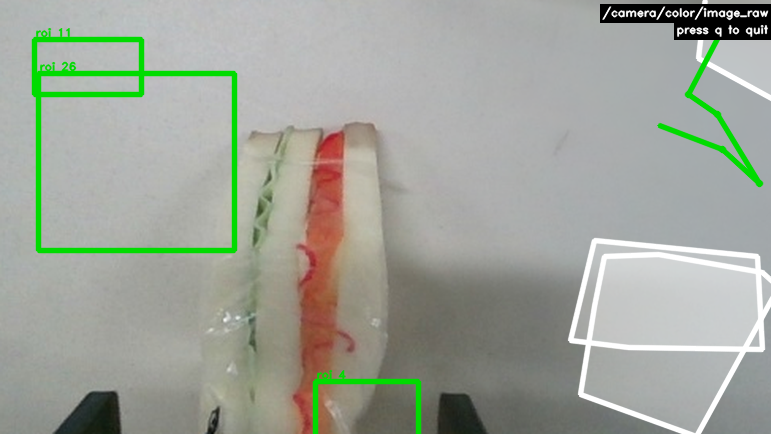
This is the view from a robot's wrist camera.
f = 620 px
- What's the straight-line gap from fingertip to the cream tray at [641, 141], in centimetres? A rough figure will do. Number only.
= 16
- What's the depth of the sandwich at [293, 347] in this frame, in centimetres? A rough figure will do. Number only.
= 17
